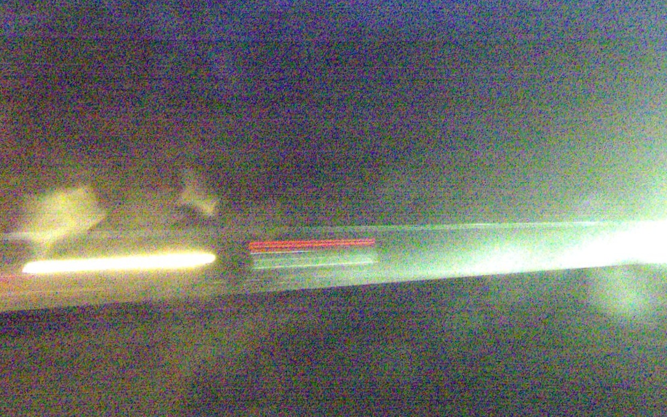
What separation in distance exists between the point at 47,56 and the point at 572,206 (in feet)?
126

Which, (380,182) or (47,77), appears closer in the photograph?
(47,77)

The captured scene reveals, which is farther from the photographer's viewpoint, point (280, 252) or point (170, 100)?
point (170, 100)

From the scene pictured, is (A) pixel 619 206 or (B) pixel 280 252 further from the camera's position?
(A) pixel 619 206

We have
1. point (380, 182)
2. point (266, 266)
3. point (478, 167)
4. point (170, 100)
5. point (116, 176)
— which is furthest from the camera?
point (478, 167)

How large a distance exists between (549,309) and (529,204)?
45.1 m

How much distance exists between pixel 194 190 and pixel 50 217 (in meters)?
7.52

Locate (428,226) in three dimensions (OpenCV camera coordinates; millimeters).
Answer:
(5999, 1123, 38089)

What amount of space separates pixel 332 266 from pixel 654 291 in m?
8.63

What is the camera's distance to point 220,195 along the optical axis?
114ft

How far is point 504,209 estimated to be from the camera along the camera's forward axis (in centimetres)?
4454

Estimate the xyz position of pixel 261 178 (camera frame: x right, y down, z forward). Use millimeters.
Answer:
(-4302, -1705, 36496)

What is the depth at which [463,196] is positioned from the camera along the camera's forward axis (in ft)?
142

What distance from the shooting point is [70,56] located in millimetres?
33233

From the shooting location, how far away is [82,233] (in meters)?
26.9

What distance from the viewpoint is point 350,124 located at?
45.2m

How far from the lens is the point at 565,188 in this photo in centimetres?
5104

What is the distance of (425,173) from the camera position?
44672mm

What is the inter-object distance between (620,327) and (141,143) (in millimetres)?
32010

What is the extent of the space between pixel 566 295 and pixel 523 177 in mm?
49235

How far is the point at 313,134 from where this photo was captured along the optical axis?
145 ft

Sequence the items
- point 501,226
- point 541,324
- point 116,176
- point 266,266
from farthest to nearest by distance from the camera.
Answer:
point 501,226 > point 116,176 > point 266,266 > point 541,324

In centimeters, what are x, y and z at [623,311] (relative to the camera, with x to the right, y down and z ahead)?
(192, 66, 399)
